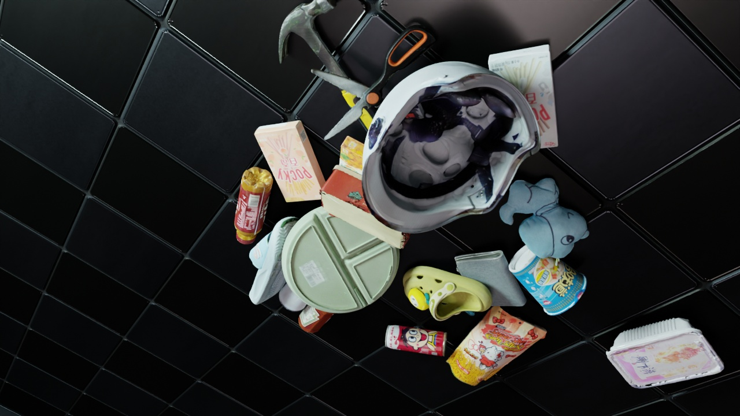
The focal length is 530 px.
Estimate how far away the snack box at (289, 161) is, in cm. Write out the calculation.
Edge pixels: (276, 123), (311, 200)
Physical size ≈ 15.3 cm
Apparent size = √((311 - 276)² + (200 - 123)²) = 85 px
Distance from the camera = focal length · physical size / apparent size = 530 · 15.3 / 85 = 95.4 cm
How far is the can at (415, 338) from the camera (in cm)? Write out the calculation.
Edge pixels: (385, 335), (445, 344)
Physical size ≈ 13.7 cm
Apparent size = √((445 - 385)² + (344 - 335)²) = 61 px
Distance from the camera = focal length · physical size / apparent size = 530 · 13.7 / 61 = 119.0 cm
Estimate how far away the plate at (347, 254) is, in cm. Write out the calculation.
Edge pixels: (285, 237), (384, 292)
Physical size ≈ 21.7 cm
Apparent size = √((384 - 285)² + (292 - 237)²) = 113 px
Distance from the camera = focal length · physical size / apparent size = 530 · 21.7 / 113 = 101.8 cm
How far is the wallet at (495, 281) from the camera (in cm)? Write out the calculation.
Edge pixels: (454, 257), (524, 304)
Physical size ≈ 16.2 cm
Apparent size = √((524 - 454)² + (304 - 257)²) = 84 px
Distance from the camera = focal length · physical size / apparent size = 530 · 16.2 / 84 = 102.2 cm
